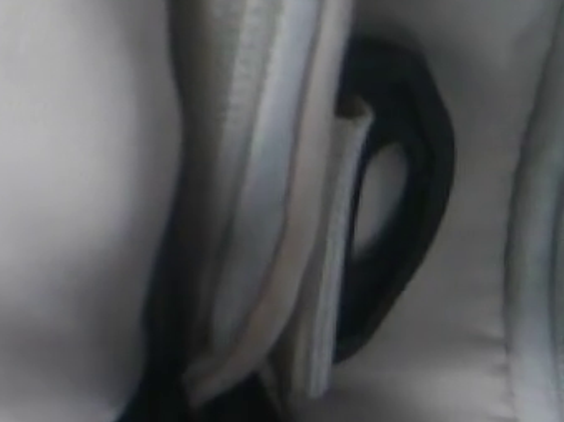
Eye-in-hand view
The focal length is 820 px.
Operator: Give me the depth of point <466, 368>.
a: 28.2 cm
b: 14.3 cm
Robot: b
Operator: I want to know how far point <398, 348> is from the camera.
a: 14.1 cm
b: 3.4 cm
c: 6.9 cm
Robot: a
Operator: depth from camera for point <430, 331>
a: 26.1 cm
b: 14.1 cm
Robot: b
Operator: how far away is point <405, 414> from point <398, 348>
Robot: 1.2 cm.
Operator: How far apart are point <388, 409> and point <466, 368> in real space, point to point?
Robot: 1.5 cm.
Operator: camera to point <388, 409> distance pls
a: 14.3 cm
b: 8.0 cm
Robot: a
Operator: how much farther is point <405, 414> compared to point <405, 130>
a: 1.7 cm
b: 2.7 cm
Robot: b
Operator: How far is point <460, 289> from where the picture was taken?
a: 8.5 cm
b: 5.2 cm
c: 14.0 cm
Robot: c
